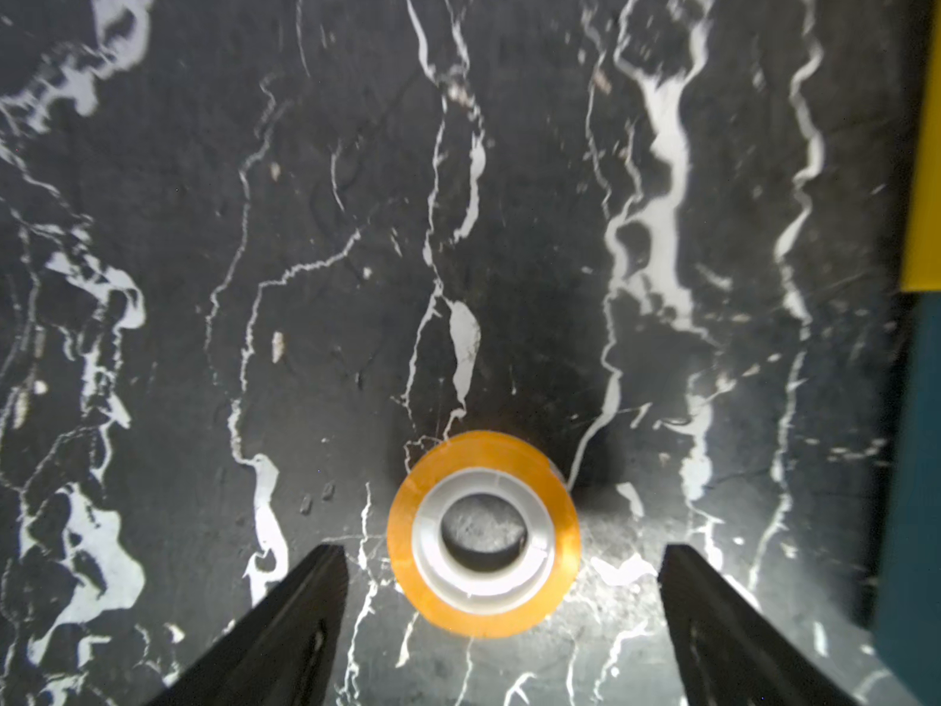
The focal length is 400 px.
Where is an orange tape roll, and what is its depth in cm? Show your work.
Pixel: (492, 605)
Edges: (440, 444), (525, 630)
Size in pixels = sqrt((525 - 440)^2 + (630 - 444)^2) = 205 px
True size ≈ 5.3 cm
Depth = focal length * true size / size in pixels = 400 * 5.3 / 205 = 10.3 cm
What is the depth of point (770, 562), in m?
0.116
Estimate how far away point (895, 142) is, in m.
0.105
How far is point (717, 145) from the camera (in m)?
0.106
